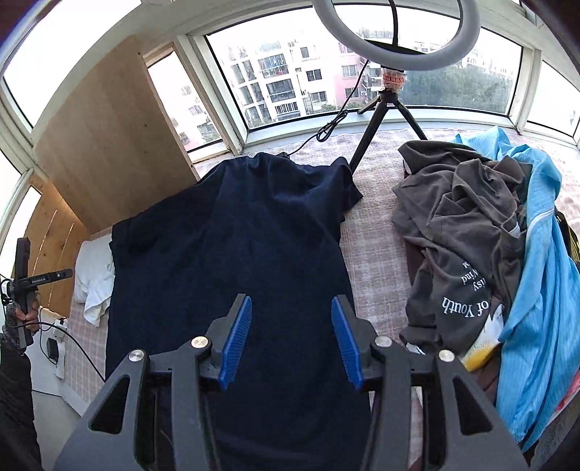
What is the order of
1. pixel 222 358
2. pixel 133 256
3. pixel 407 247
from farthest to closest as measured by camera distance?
1. pixel 133 256
2. pixel 407 247
3. pixel 222 358

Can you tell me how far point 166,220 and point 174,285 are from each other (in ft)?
0.499

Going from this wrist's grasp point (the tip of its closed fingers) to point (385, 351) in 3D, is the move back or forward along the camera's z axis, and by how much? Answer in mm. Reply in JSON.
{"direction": "back", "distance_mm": 62}

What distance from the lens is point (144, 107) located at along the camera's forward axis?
0.939ft

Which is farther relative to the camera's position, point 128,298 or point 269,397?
point 128,298

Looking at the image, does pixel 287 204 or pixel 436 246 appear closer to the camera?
pixel 436 246

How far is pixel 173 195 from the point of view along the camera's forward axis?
0.451 metres

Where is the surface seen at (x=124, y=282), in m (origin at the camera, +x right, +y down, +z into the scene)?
(-0.384, 0.095, 0.404)

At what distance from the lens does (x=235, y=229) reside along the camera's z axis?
1.256ft

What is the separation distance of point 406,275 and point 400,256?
0.031m

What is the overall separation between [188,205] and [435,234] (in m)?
0.439

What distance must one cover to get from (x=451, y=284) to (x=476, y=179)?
0.165 meters

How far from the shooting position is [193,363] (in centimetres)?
6.1

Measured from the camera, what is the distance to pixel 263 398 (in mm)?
252

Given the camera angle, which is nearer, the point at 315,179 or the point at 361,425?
the point at 361,425

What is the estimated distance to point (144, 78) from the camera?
0.794 ft

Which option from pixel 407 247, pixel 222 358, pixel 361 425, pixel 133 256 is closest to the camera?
pixel 222 358

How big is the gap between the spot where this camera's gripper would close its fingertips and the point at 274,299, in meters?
0.195

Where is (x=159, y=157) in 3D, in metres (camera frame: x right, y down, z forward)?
(-0.270, -0.171, 0.379)

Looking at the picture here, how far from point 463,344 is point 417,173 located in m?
0.251

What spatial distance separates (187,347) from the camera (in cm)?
6.8

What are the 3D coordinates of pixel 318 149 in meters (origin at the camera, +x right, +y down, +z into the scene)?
(0.058, -0.196, 0.451)

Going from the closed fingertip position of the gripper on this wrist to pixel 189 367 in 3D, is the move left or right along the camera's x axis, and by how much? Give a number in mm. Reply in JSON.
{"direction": "left", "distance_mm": 34}

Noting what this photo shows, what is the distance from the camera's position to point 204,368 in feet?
0.211

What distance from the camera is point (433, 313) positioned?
0.695 feet

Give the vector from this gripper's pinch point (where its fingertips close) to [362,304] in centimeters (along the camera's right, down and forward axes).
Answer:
(9.4, 4.9, 15.5)

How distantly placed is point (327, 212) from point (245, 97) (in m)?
0.333
